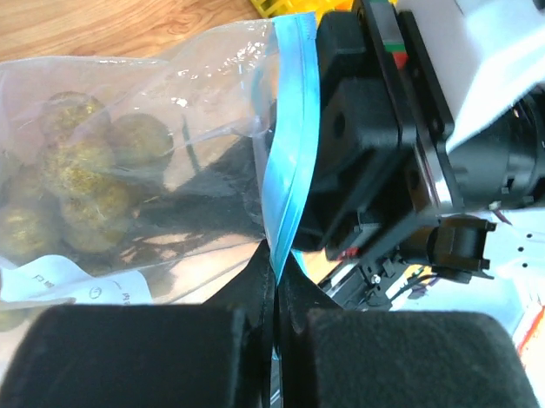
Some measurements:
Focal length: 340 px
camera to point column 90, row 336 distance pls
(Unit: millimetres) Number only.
32
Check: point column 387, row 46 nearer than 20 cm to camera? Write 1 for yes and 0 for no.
1
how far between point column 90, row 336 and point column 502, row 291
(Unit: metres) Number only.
0.856
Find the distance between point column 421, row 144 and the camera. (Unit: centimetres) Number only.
9.5
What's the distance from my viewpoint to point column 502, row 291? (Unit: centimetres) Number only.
70.2
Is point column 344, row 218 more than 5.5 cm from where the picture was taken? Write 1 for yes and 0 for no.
1
